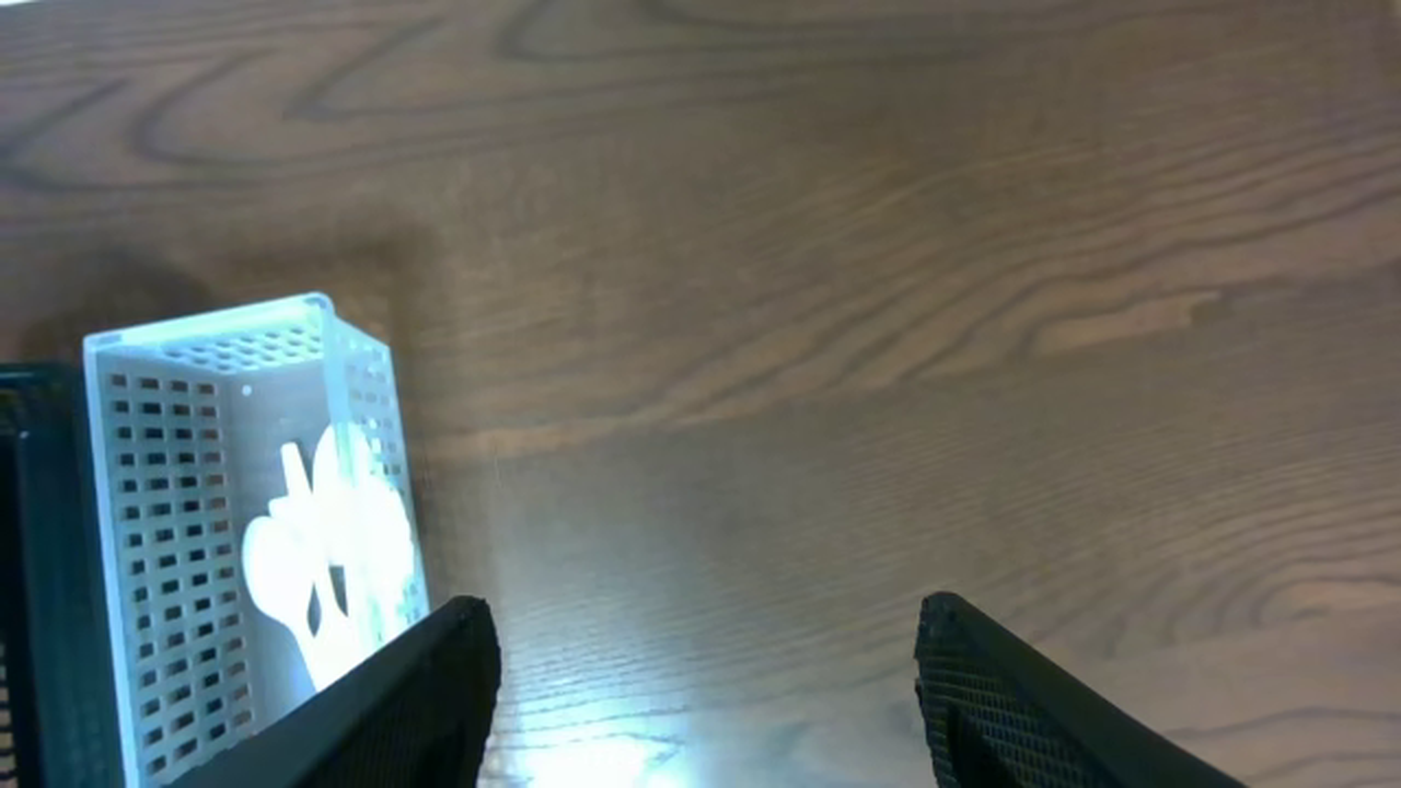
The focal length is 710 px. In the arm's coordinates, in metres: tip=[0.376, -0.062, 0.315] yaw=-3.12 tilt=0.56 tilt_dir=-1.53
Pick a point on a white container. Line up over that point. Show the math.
White container: at (222, 384)
Going straight down, the gripper lands at: (701, 521)
Offset right in the image ≈ -0.285 m
Offset up in the image ≈ 0.079 m
Image right, in the arm's axes = (cos(yaw), sin(yaw)) = (cos(-3.12), sin(-3.12)) = (-1.000, -0.022)
Image up, in the arm's axes = (-sin(yaw), cos(yaw)) = (0.022, -1.000)
Move = offset right × image right + offset up × image up = -0.285 × (-1.000, -0.022) + 0.079 × (0.022, -1.000) = (0.287, -0.073) m
Goal = tip + move = (0.376, -0.062) + (0.287, -0.073) = (0.663, -0.135) m
Distance to move = √(0.287² + (-0.073)²) = 0.296 m
Lined up to begin with (within 0.02 m)? 0.296 ≥ 0.02, so no
